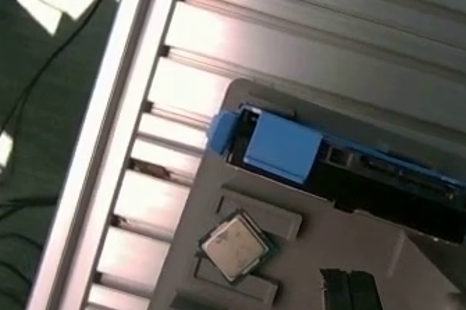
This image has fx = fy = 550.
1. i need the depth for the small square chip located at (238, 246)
It's 0.351 metres away.
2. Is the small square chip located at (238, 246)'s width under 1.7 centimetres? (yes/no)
no
